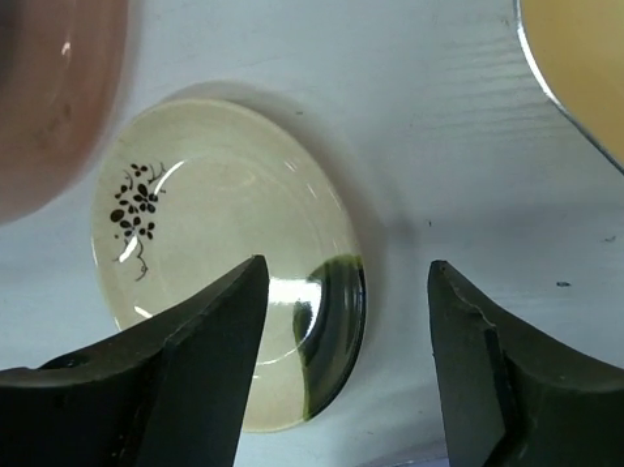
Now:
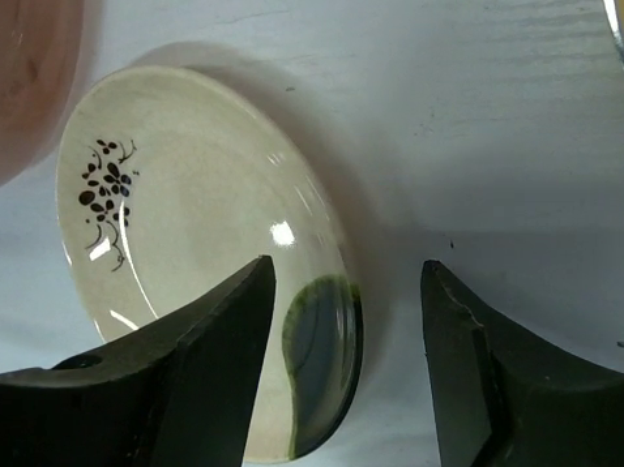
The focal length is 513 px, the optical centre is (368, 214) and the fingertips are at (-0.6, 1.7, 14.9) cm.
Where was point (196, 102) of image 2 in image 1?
[224, 126]
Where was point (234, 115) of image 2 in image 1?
[256, 135]
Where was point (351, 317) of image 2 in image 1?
[356, 290]
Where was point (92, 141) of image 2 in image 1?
[126, 165]
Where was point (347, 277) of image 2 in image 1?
[353, 256]
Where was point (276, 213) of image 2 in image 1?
[289, 211]
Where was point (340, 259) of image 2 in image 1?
[346, 242]
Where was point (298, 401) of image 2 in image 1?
[308, 370]
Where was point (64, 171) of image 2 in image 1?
[101, 192]
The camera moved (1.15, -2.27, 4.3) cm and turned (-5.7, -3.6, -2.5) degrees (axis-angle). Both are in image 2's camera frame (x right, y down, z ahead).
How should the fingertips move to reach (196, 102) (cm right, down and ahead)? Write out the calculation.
Match in image 1: (224, 126)
Lens distortion: small
With the camera's turn undone = (224, 126) rotated by (5.7, 3.6, 2.5) degrees = (260, 69)
Parallax in x = 260 − 196 = 64 px
Pixels from centre = 260 − 368 = -108 px
Depth = (focal length × move right − pixels from centre × move ahead) / parallax = (513 × 1.15 − (-108) × 4.3) / 64 = (589.95 − (-464.4)) / 64 = 1054.35 / 64 = 16.5 cm
Right of the camera = (x − centre x) × depth / focal length = (196 − 368) × 16.5 / 513 = -5.5 cm
Down from the camera = (y − centre y) × depth / focal length = (102 − 214) × 16.5 / 513 = -3.6 cm
Offset = (right, down, depth) − fingertips = (-5.5, -3.6, 16.5) − (-0.6, 1.7, 14.9) = (-4.9, -5.3, 1.6) cm
Between the fingers? no
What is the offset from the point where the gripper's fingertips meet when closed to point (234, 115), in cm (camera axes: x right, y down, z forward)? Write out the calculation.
Match in image 1: (256, 135)
Lens distortion: small
With the camera's turn undone = (256, 135) rotated by (5.7, 3.6, 2.5) degrees = (292, 79)
Parallax in x = 292 − 234 = 58 px
Pixels from centre = 292 − 368 = -76 px
Depth = (focal length × move right − pixels from centre × move ahead) / parallax = (513 × 1.15 − (-76) × 4.3) / 58 = (589.95 − (-326.8)) / 58 = 916.75 / 58 = 15.8 cm
Right of the camera = (x − centre x) × depth / focal length = (234 − 368) × 15.8 / 513 = -4.1 cm
Down from the camera = (y − centre y) × depth / focal length = (115 − 214) × 15.8 / 513 = -3.0 cm
Offset = (right, down, depth) − fingertips = (-4.1, -3.0, 15.8) − (-0.6, 1.7, 14.9) = (-3.5, -4.7, 0.9) cm
Between the fingers? no
